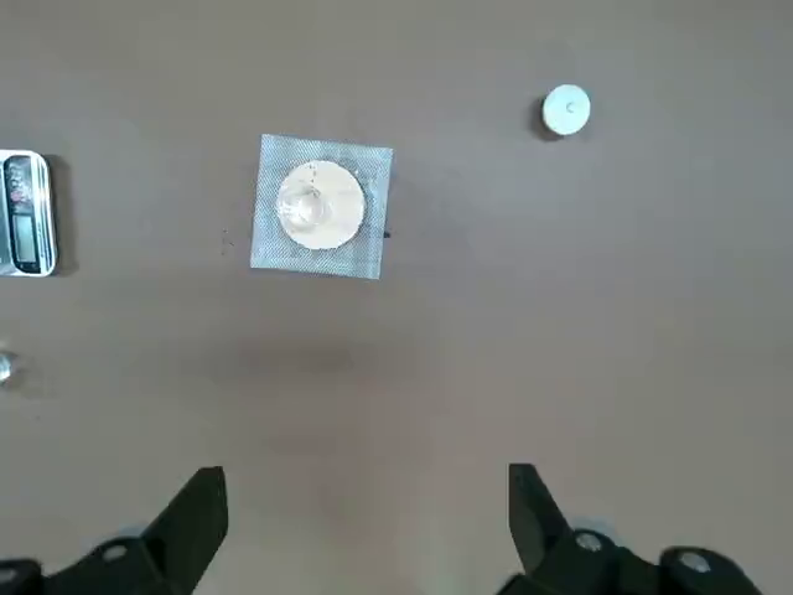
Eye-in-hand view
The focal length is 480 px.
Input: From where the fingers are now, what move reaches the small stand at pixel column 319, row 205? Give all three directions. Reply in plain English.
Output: 6.7 centimetres to the left, 10.8 centimetres up and 31.3 centimetres forward from the fingertips.
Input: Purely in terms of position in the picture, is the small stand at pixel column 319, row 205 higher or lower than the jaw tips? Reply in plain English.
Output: The small stand at pixel column 319, row 205 is higher in the picture.
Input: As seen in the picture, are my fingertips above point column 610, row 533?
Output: Yes.
